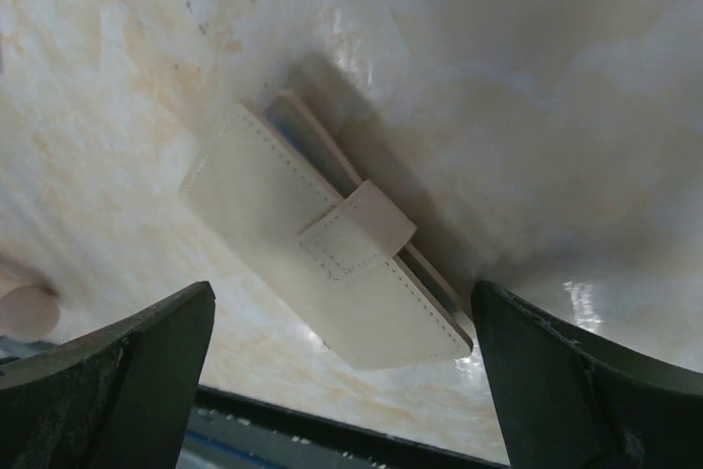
- How far must I push the gripper forward so the fingertips line up with the small tan bifold wallet? Tell me briefly.
- Something like 0.012 m.
- What's the horizontal offset of the small tan bifold wallet from the tool tip in this view? Tell me briefly.
- Roughly 0.012 m left for the small tan bifold wallet.
